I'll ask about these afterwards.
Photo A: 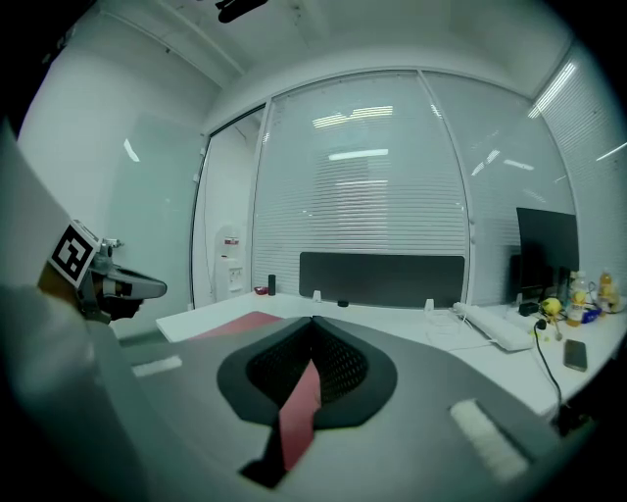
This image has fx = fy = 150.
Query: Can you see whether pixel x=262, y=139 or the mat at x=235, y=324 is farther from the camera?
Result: Pixel x=262, y=139
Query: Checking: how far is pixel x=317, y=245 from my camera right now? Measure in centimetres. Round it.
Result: Approximately 78 centimetres
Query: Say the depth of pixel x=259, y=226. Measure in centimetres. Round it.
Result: Approximately 94 centimetres
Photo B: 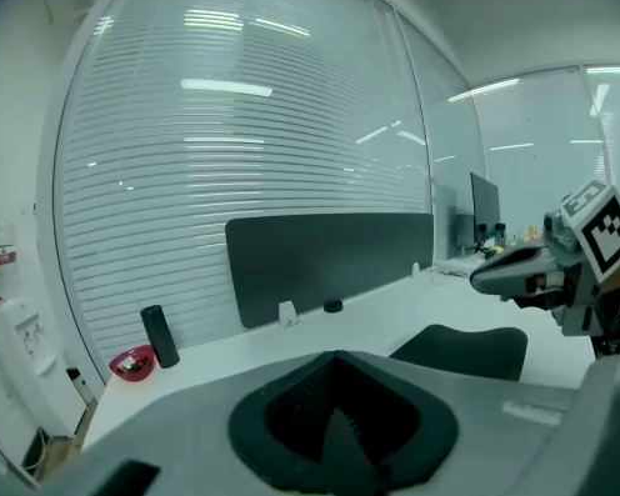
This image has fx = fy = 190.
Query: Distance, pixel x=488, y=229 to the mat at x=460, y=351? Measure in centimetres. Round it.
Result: Approximately 104 centimetres
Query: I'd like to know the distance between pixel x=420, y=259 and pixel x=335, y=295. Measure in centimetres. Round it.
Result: Approximately 43 centimetres
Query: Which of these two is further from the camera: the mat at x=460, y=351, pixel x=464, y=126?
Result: Pixel x=464, y=126
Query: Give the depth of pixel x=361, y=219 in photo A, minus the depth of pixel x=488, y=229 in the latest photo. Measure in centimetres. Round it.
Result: -14 centimetres
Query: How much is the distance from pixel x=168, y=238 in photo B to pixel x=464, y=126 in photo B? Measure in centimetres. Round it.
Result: Approximately 178 centimetres
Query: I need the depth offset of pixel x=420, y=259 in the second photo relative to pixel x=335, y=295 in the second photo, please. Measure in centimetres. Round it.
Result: Approximately 19 centimetres
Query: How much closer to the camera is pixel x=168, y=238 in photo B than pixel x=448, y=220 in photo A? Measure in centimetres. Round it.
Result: 20 centimetres
